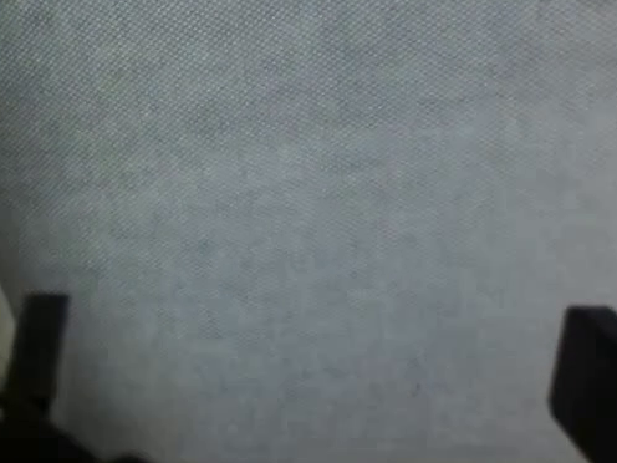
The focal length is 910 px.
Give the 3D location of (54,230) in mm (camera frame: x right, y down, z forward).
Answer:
(-78, 0, 274)

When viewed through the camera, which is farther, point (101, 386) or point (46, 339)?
point (101, 386)

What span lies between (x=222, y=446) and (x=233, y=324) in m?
0.047

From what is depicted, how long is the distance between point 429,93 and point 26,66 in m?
0.112

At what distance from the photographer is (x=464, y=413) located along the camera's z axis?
30.1cm

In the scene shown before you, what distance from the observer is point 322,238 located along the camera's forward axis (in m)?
0.276

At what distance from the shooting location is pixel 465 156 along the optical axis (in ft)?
0.868

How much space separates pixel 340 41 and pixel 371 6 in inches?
0.46

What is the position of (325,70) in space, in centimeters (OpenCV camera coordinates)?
(0.4, -4.4, 25.5)

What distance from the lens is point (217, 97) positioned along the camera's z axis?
0.257m

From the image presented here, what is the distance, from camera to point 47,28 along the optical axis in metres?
0.249

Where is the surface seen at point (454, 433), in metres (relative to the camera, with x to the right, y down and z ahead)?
(0.045, 0.064, 0.304)

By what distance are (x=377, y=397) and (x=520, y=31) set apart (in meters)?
0.119

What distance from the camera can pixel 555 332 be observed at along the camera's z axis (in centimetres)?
28.8

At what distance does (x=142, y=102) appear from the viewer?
258mm

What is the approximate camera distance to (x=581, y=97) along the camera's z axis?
0.256 metres

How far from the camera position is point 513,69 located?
0.253m

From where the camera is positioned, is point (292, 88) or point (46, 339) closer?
point (46, 339)

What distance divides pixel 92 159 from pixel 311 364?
94 mm

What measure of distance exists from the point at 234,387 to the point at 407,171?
3.54 inches

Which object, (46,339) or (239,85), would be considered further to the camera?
(239,85)
